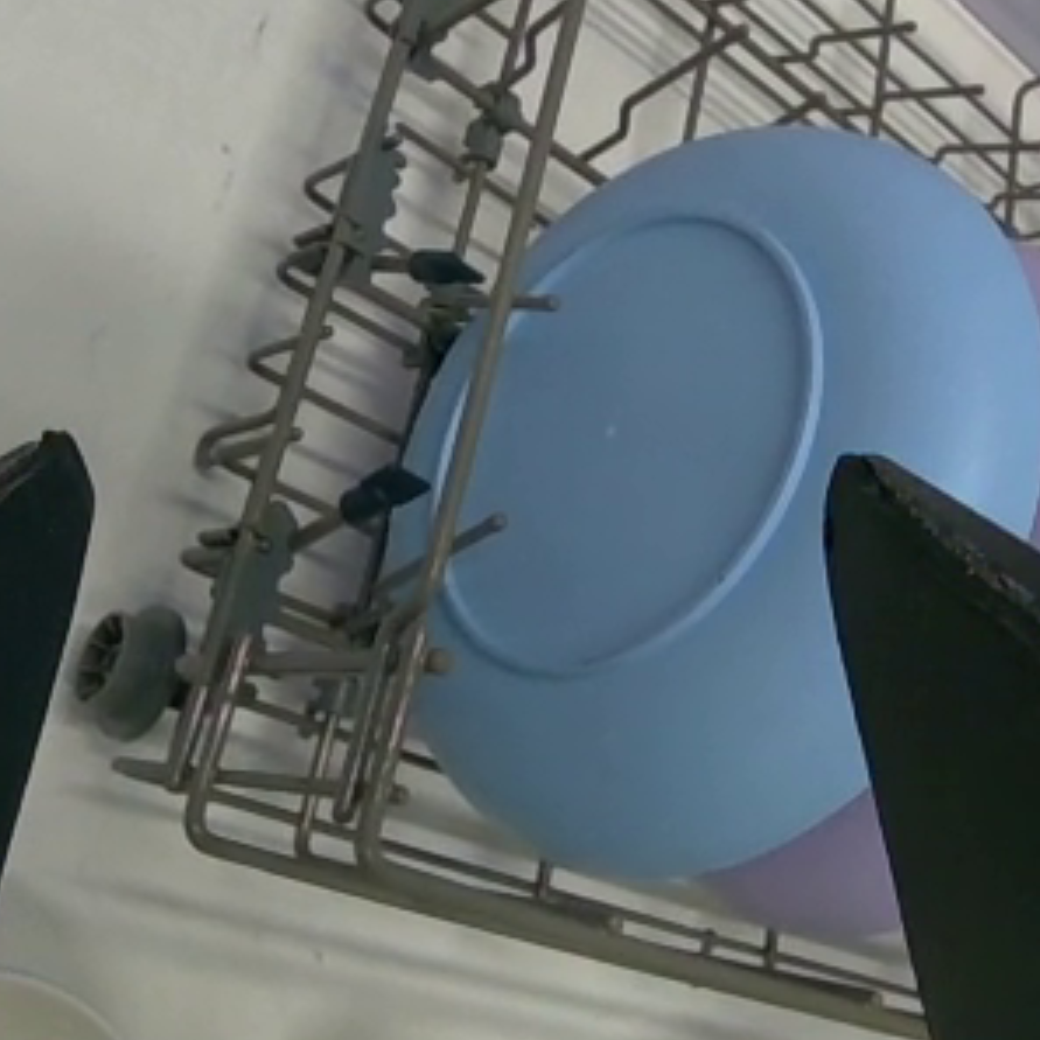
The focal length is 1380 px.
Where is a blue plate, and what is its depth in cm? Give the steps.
Pixel: (786, 299)
Edges: (650, 878), (846, 133)
Size in pixels = √((846 - 650)² + (878 - 133)²) = 770 px
Physical size ≈ 17.5 cm
Distance from the camera = focal length × physical size / size in pixels = 1380 × 17.5 / 770 = 31.4 cm
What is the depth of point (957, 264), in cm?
29.0
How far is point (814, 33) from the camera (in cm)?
64.0
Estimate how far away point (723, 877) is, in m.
0.322
